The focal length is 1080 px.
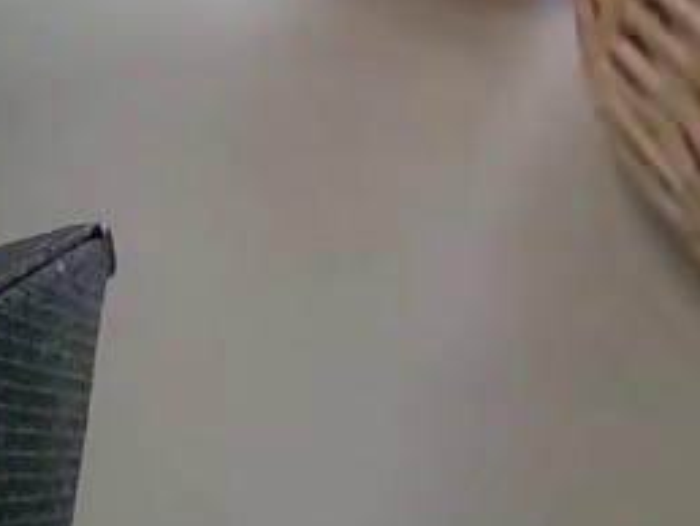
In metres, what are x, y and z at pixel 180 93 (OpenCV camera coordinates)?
(-0.040, -0.041, 0.256)

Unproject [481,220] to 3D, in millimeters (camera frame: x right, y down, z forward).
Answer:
(30, -10, 241)

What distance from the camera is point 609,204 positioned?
0.246 meters

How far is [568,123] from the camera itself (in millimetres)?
259

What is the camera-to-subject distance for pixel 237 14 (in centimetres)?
27.2

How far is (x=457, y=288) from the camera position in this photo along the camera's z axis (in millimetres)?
231

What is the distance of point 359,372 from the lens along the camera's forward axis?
8.58 inches

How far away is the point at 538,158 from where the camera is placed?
0.253 metres

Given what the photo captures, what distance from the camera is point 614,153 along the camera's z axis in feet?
0.831

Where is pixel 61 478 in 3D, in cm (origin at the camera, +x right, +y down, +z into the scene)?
(-2.4, 1.8, 8.9)

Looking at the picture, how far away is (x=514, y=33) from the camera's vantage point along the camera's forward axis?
275 mm

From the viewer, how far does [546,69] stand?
0.269 meters
